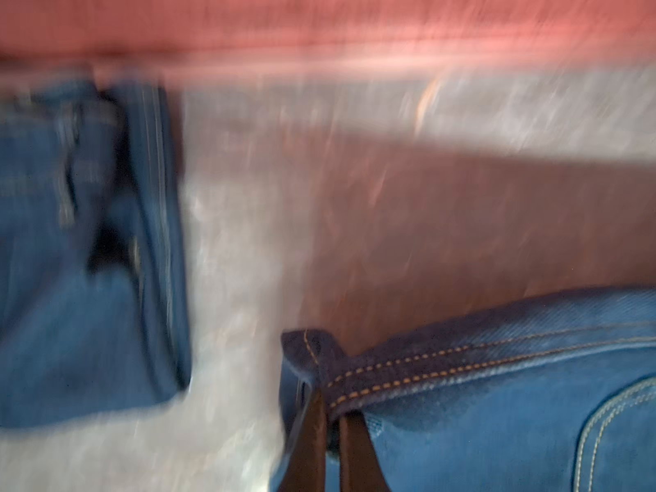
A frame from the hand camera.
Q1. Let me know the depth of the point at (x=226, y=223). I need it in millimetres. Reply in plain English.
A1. The point at (x=226, y=223) has a depth from the camera of 215 millimetres.

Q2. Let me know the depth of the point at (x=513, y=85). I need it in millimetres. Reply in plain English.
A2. The point at (x=513, y=85) has a depth from the camera of 218 millimetres.

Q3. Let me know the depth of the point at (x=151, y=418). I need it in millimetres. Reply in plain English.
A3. The point at (x=151, y=418) has a depth from the camera of 210 millimetres.

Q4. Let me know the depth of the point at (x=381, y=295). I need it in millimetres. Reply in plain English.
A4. The point at (x=381, y=295) has a depth from the camera of 213 millimetres.

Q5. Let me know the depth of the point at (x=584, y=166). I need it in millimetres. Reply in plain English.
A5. The point at (x=584, y=166) has a depth from the camera of 216 millimetres.

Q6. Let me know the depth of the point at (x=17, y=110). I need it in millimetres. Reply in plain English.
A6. The point at (x=17, y=110) has a depth from the camera of 180 millimetres.

